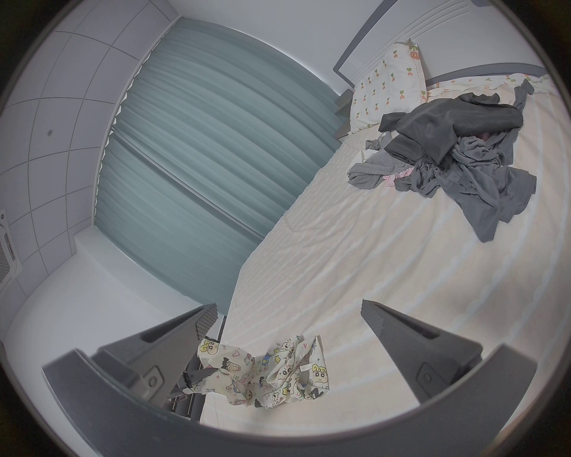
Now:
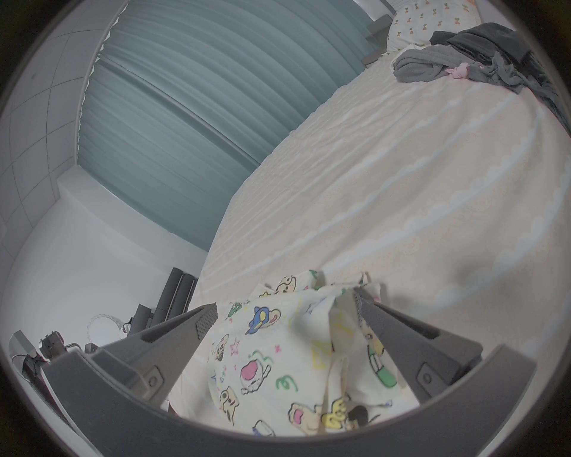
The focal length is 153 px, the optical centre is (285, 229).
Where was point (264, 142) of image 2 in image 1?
[264, 218]
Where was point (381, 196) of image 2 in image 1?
[327, 297]
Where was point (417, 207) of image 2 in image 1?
[339, 306]
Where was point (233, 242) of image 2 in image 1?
[250, 314]
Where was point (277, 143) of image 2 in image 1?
[275, 220]
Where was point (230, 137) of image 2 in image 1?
[236, 216]
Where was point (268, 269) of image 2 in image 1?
[277, 334]
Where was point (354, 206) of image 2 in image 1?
[317, 301]
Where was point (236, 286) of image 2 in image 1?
[258, 345]
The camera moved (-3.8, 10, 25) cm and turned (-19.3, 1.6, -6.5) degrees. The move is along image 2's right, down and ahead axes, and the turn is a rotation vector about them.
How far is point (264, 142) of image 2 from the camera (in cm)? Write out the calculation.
Same point in image 1: (264, 218)
Lens distortion: too large to triangulate
Depth by eye ~ 125.6 cm
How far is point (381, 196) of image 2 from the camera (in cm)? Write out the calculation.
Same point in image 1: (327, 297)
Lens distortion: too large to triangulate
Depth by eye ~ 18.0 cm
